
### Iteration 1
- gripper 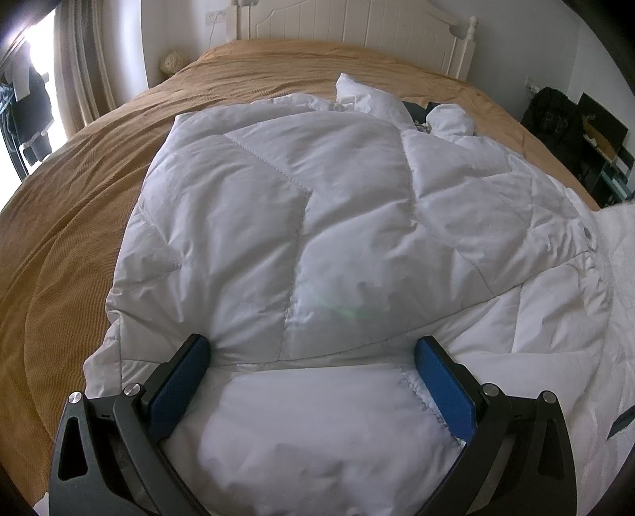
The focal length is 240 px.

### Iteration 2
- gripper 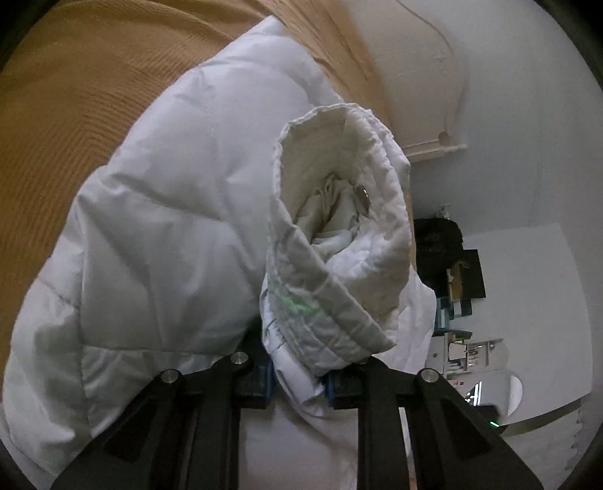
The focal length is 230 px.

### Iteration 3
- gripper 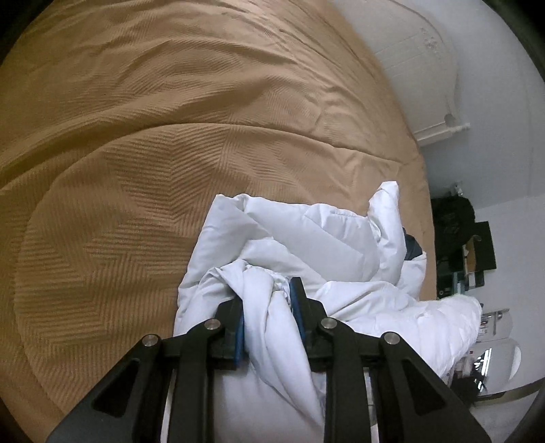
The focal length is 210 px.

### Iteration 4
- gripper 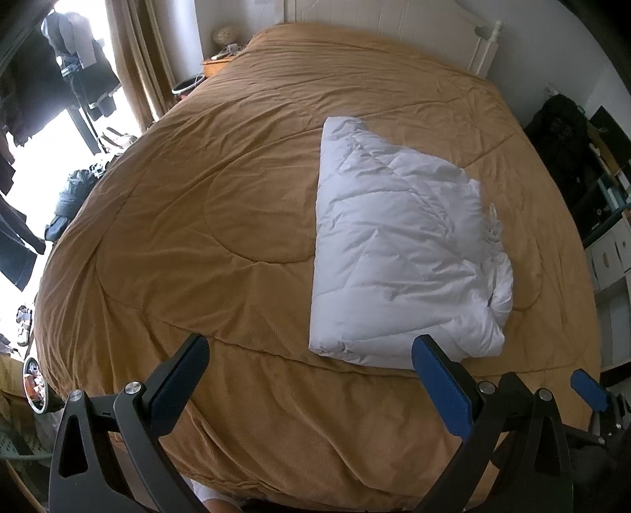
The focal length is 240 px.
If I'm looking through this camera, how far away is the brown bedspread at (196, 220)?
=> 38.6 cm
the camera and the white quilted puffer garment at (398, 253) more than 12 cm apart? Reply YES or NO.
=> YES
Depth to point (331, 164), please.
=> 34.7 cm
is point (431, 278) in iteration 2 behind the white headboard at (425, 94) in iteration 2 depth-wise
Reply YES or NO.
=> YES
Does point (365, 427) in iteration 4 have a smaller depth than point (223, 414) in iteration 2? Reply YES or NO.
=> NO
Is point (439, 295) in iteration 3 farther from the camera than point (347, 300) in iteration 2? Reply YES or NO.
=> YES
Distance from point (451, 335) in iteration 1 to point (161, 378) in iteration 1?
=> 12.5 cm
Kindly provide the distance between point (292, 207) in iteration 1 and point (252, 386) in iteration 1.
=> 8.0 cm
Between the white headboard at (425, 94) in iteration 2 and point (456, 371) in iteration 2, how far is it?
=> 190.0 cm
